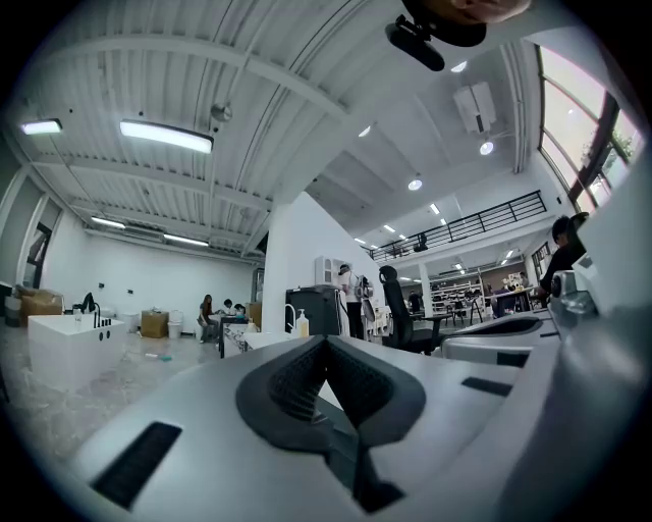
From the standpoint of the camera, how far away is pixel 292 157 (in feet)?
5.750

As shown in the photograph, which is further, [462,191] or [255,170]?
[462,191]

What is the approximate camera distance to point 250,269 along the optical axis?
4.742 meters

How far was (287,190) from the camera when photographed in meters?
2.044

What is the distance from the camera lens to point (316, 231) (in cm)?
371.9

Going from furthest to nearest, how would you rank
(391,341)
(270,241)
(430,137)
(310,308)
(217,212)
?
1. (430,137)
2. (217,212)
3. (270,241)
4. (310,308)
5. (391,341)

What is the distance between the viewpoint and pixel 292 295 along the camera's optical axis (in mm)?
1911

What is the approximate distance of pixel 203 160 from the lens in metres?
1.534

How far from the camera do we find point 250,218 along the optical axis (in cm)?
305.5

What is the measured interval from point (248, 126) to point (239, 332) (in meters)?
2.417

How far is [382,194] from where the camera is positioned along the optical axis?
688.6cm

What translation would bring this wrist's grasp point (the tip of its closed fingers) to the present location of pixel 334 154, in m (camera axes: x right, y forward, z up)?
(0.096, 1.350, 1.189)

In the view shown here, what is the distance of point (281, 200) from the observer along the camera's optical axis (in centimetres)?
219.7

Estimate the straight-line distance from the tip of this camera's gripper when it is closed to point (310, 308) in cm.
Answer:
170.8

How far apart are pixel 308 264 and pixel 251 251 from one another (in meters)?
1.875

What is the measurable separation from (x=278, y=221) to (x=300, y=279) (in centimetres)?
134.6

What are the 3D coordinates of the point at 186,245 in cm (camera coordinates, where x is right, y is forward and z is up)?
(-397.8, 355.3, 43.4)

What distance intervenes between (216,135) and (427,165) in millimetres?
7031

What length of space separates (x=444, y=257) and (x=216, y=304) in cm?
804.5

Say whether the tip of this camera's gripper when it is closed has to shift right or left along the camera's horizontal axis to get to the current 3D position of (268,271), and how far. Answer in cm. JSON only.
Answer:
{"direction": "left", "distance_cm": 75.6}

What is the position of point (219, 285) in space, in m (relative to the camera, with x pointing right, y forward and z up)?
(-3.151, 4.053, -0.771)

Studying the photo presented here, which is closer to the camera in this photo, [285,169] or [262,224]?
[285,169]

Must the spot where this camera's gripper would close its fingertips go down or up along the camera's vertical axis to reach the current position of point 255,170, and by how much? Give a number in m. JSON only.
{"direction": "up", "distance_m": 1.320}

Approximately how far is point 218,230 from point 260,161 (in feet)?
7.906

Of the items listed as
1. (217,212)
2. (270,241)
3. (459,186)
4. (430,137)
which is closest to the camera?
(270,241)

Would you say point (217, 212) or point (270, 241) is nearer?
point (270, 241)

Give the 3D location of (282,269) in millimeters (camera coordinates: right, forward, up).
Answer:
(-564, 2009, -126)
